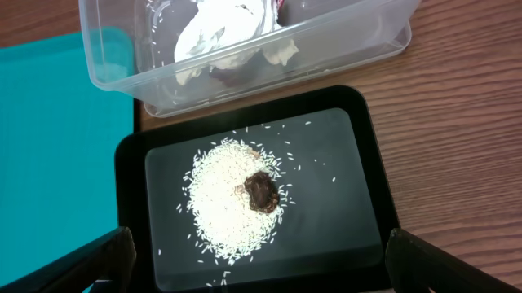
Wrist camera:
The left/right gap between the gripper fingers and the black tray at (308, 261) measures 5.1 centimetres to the right.
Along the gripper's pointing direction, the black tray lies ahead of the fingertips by 12.6 centimetres.
